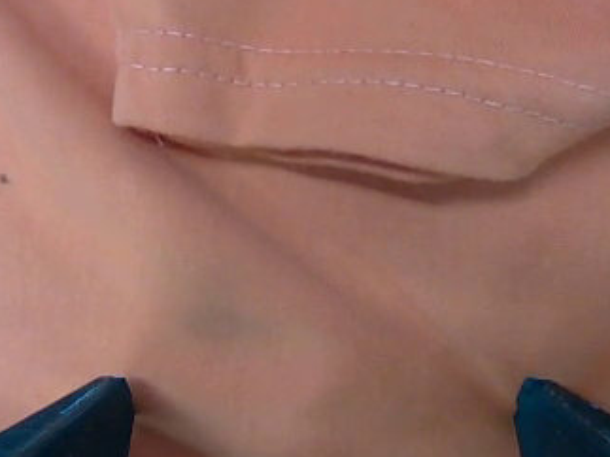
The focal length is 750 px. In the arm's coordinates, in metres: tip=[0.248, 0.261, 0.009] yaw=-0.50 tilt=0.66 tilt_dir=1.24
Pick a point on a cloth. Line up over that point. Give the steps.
Cloth: at (340, 138)
Spot straight below the gripper: (320, 395)
Offset right in the picture ≈ 0.006 m
Offset up in the picture ≈ 0.050 m
Picture right, in the arm's axes = (cos(yaw), sin(yaw)) = (cos(-0.50), sin(-0.50)) = (0.878, -0.479)
Picture up, in the arm's axes = (-sin(yaw), cos(yaw)) = (0.479, 0.878)
Move = offset right × picture right + offset up × picture up = 0.006 × (0.878, -0.479) + 0.050 × (0.479, 0.878) = (0.029, 0.041) m
New position = tip + move = (0.248, 0.261) + (0.029, 0.041) = (0.277, 0.302) m
Distance to move = √(0.029² + 0.041²) = 0.050 m
Lined up to begin with (within 0.02 m)? 0.050 ≥ 0.02, so no
